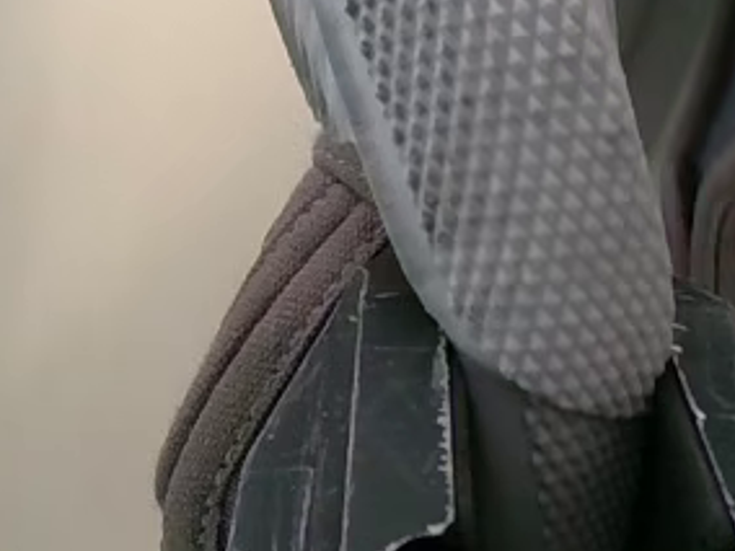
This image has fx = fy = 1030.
Operator: Which object lies further away from the lens, pixel (671,453) or pixel (210,391)?
Robot: Pixel (210,391).
Operator: Tell me the distance between the camera and pixel (430,65). Spell it out.
Robot: Seven centimetres.
Operator: What's the camera's distance to pixel (508,1)? Spell it out.
Robot: Seven centimetres.
Operator: If you measured straight from pixel (210,391) to pixel (430,65) with a ruler, what would you get? Spell it out.
Robot: Six centimetres.
Operator: Compute the depth of pixel (311,482) in camera coordinates. Spell it out.
Robot: Six centimetres.
Operator: Say the depth of pixel (379,360). Spell it out.
Robot: Seven centimetres.
Operator: Pixel (423,479) is how far from the camera? Spell it out.
Robot: Six centimetres.
